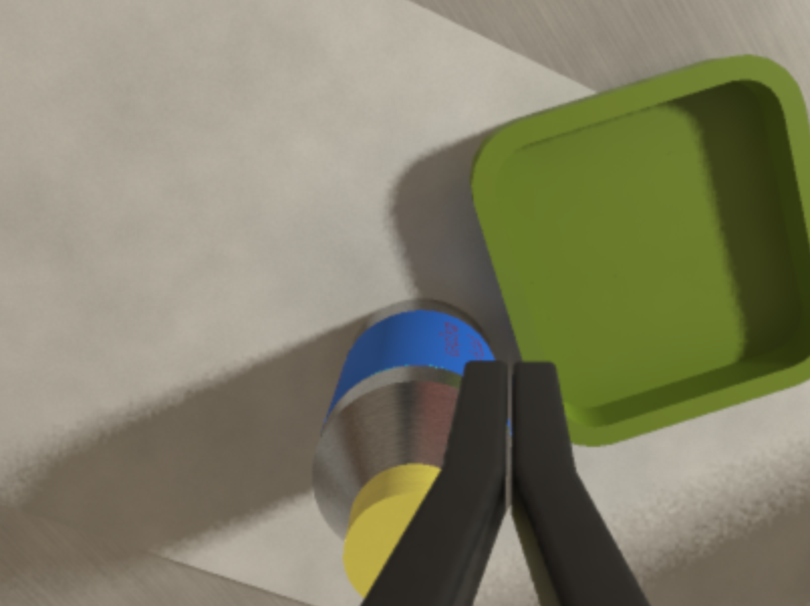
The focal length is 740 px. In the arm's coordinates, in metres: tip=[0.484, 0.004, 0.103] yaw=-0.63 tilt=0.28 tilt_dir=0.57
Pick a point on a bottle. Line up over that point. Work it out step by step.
Bottle: at (391, 425)
Spot straight below the gripper: (476, 254)
Offset right in the image ≈ -0.025 m
Offset up in the image ≈ -0.023 m
Image right, in the arm's axes = (cos(yaw), sin(yaw)) = (cos(-0.63), sin(-0.63)) = (0.808, -0.589)
Image up, in the arm's axes = (-sin(yaw), cos(yaw)) = (0.589, 0.808)
Move = offset right × image right + offset up × image up = -0.025 × (0.808, -0.589) + (-0.023) × (0.589, 0.808) = (-0.034, -0.004) m
New position = tip + move = (0.484, 0.004) + (-0.034, -0.004) = (0.450, 0.000) m
Length of the move = √((-0.034)² + (-0.004)²) = 0.034 m
Lined up to begin with (within 0.02 m)? 0.034 ≥ 0.02, so no
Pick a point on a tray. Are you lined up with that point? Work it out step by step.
Tray: at (663, 244)
Spot straight below the gripper: (476, 254)
Offset right in the image ≈ 0.067 m
Offset up in the image ≈ 0.004 m
Image right, in the arm's axes = (cos(yaw), sin(yaw)) = (cos(-0.63), sin(-0.63)) = (0.808, -0.589)
Image up, in the arm's axes = (-sin(yaw), cos(yaw)) = (0.589, 0.808)
Move = offset right × image right + offset up × image up = 0.067 × (0.808, -0.589) + 0.004 × (0.589, 0.808) = (0.056, -0.036) m
New position = tip + move = (0.484, 0.004) + (0.056, -0.036) = (0.540, -0.032) m
Length of the move = √(0.056² + (-0.036)²) = 0.067 m
Lined up (within 0.02 m)? 0.067 ≥ 0.02, so no
